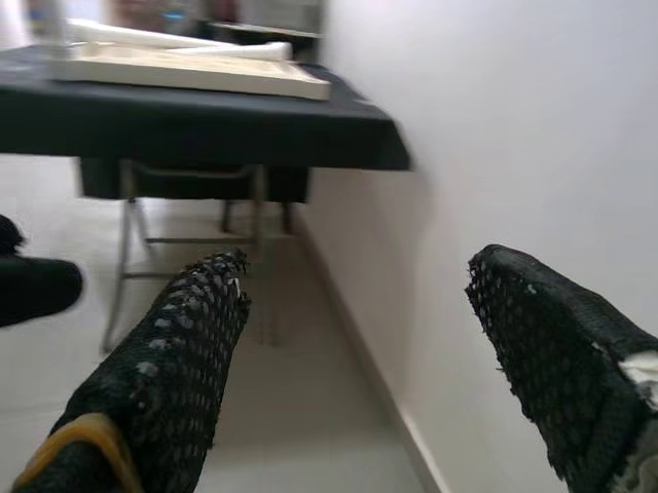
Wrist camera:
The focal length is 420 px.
point (221, 271) camera distance - 3 inches
sensor-to-point (480, 282) distance - 4 inches
point (506, 278) depth - 3 inches
point (391, 346) or point (161, 432) in front - Point (161, 432)
point (144, 351) to point (589, 454) straight line - 3 inches
Distance (point (391, 346), point (480, 282)) - 33 inches
